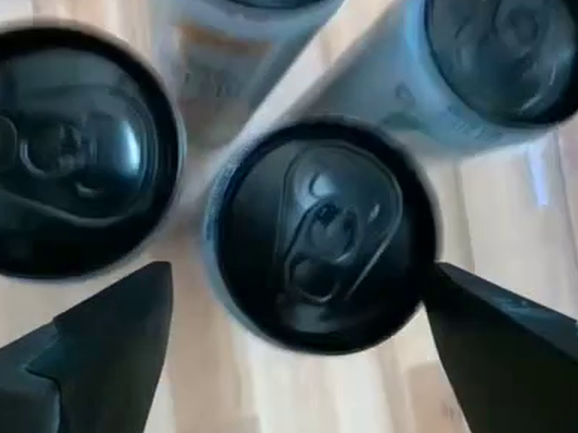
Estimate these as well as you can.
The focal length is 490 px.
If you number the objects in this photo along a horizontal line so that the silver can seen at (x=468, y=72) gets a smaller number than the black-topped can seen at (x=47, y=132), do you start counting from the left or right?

right

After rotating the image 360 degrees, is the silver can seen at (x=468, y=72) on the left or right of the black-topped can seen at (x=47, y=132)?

right

